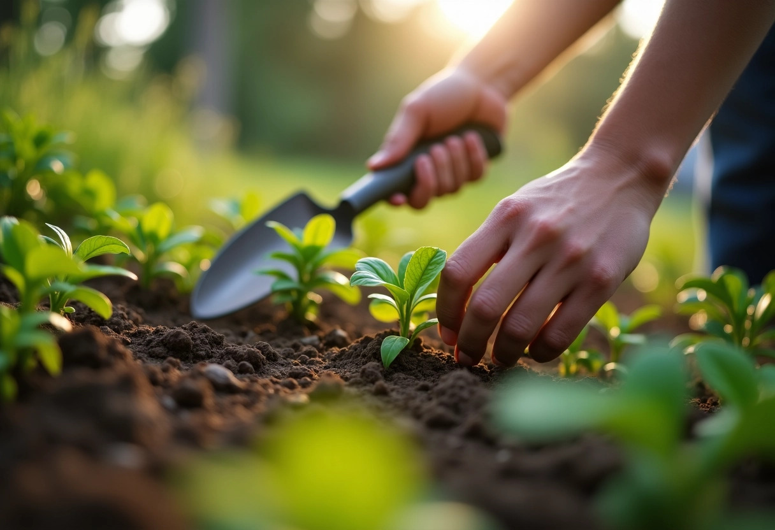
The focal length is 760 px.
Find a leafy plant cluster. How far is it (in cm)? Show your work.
Position in the image: (403, 294)
Edges: (386, 367), (411, 253)
Span in the image = sqrt((411 - 386)^2 + (367 - 253)^2) = 117 px
Physical span ≈ 6.6 cm
Depth = focal length * physical span / span in the image = 760 * 6.6 / 117 = 42.9 cm
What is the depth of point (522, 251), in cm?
39.3
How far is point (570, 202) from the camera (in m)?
0.404
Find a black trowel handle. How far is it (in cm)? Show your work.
Position in the image: (405, 171)
Edges: (341, 200), (494, 129)
Span in the image = sqrt((494 - 341)^2 + (200 - 129)^2) = 169 px
Physical span ≈ 14.3 cm
Depth = focal length * physical span / span in the image = 760 * 14.3 / 169 = 64.3 cm
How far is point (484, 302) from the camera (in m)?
0.389
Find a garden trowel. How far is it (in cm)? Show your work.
Position in the image: (295, 212)
Edges: (190, 300), (486, 126)
Span in the image = sqrt((486 - 190)^2 + (300 - 126)^2) = 343 px
Physical span ≈ 26.3 cm
Depth = focal length * physical span / span in the image = 760 * 26.3 / 343 = 58.3 cm
